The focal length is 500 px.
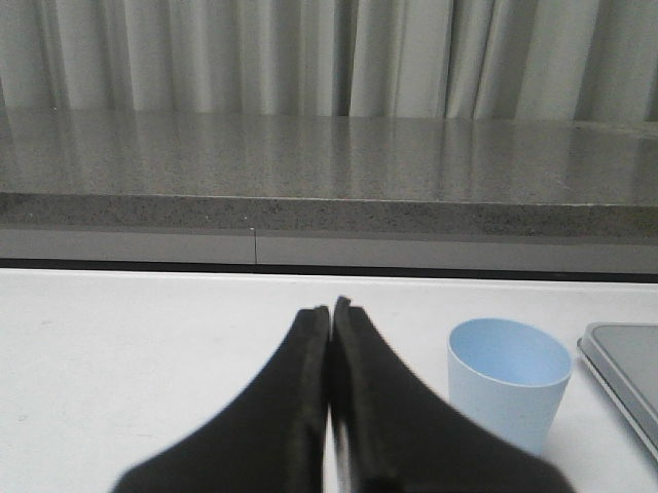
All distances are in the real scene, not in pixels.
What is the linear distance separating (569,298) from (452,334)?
280 millimetres

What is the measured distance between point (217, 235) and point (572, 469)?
420 mm

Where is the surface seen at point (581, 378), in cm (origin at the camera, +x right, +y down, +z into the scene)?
(21.3, 13.1, 43.0)

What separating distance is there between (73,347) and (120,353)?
1.80 inches

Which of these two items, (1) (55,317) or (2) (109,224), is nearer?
(1) (55,317)

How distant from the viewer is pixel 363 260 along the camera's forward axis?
1.986 ft

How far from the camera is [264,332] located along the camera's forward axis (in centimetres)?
48.8

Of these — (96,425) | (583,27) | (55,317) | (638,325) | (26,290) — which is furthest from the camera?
(583,27)

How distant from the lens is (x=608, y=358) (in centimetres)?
39.5

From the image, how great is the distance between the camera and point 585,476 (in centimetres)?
33.4

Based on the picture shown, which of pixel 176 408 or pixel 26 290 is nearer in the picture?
pixel 176 408

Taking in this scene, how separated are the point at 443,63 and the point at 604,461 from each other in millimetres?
936

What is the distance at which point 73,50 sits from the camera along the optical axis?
1144 mm

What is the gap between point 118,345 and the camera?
46.4 centimetres

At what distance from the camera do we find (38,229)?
594mm

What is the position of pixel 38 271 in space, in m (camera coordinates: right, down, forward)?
(-0.345, 0.057, 0.602)

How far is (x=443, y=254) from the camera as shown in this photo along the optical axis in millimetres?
600

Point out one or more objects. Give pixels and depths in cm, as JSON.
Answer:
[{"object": "scale", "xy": [627, 370], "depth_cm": 38.3}, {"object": "cup", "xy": [509, 392], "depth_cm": 29.6}]
